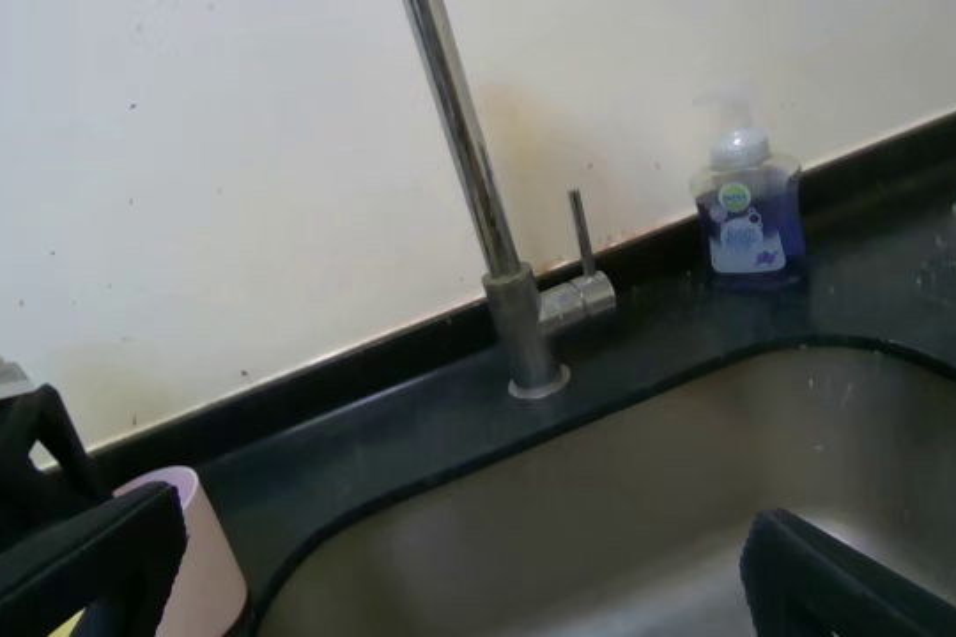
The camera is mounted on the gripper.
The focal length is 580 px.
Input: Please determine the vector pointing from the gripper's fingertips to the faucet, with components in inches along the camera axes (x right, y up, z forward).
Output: (1.9, 1.7, 12.6)
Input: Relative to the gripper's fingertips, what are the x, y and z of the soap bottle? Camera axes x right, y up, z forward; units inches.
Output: (8.8, 5.6, 14.0)
